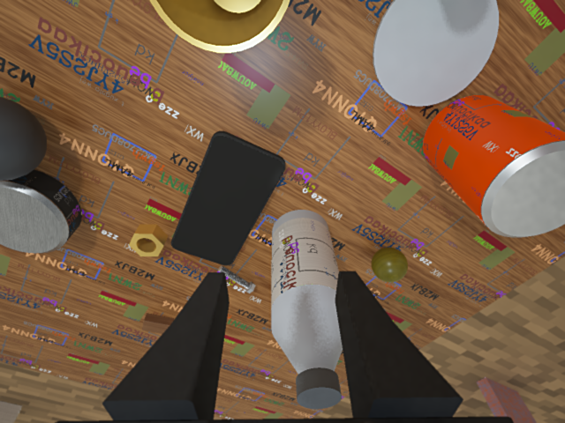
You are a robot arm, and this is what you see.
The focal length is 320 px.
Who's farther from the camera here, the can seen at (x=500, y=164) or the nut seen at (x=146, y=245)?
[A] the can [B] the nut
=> [B]
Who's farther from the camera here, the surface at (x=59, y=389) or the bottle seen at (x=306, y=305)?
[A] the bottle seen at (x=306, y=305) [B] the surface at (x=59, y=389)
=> [B]
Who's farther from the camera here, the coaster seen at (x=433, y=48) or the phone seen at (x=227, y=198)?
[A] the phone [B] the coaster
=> [A]
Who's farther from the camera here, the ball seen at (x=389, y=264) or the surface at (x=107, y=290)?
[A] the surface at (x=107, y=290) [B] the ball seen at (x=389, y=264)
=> [A]
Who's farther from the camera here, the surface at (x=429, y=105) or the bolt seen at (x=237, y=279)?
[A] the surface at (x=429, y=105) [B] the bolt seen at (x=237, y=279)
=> [B]
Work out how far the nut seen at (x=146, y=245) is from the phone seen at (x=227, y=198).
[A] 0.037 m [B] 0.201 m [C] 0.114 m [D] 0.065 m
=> [C]
